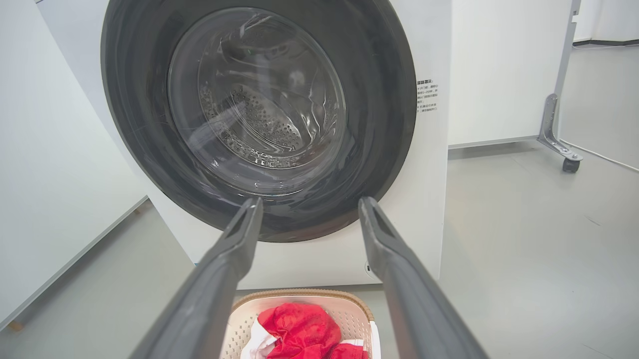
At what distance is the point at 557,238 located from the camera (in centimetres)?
62.4

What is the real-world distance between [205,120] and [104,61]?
16.1 centimetres

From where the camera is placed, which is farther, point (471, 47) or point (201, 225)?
point (471, 47)

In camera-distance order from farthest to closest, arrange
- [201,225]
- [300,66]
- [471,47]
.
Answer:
[471,47] > [201,225] > [300,66]

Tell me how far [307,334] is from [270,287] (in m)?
0.217

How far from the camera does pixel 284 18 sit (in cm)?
32.6

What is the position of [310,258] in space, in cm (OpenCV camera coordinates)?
(-2.2, 13.8, 56.4)

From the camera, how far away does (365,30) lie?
0.313m

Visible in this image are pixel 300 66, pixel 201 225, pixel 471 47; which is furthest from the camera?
pixel 471 47

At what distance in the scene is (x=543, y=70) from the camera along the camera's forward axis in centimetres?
84.5

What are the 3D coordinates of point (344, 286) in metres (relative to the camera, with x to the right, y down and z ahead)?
(0.061, 0.221, 0.615)

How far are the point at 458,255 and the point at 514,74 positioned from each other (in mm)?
714

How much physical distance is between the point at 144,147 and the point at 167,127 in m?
0.059

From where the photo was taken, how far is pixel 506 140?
0.985m

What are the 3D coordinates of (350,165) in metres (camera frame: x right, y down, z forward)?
(0.052, -0.058, 0.423)

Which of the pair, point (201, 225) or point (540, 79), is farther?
point (540, 79)

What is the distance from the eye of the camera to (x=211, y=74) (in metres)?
0.403

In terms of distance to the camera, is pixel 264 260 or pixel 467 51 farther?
pixel 467 51

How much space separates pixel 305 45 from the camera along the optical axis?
353 mm

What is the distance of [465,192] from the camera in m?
0.893

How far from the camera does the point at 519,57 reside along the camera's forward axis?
832 mm

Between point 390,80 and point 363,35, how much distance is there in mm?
67

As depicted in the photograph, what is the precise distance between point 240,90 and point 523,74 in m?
1.005
